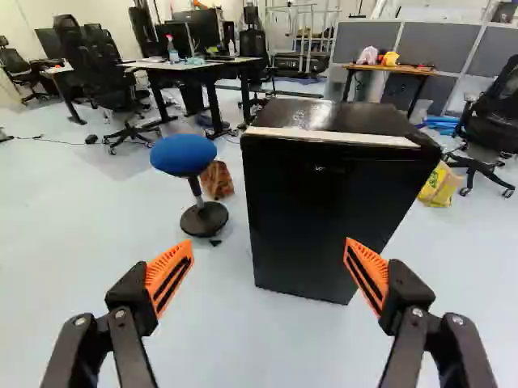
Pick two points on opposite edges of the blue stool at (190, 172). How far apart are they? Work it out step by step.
True span ≈ 58.6 cm
Endpoints: (173, 135), (218, 230)
Span in pixels = √((218 − 173)² + (230 − 135)²) = 105 px
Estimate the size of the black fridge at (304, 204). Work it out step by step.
True span ≈ 88.5 cm
Endpoints: (255, 281), (370, 103)
Span in pixels = √((370 − 255)² + (281 − 103)²) = 212 px
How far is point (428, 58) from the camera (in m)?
2.318
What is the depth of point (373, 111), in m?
0.641
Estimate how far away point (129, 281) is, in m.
0.114
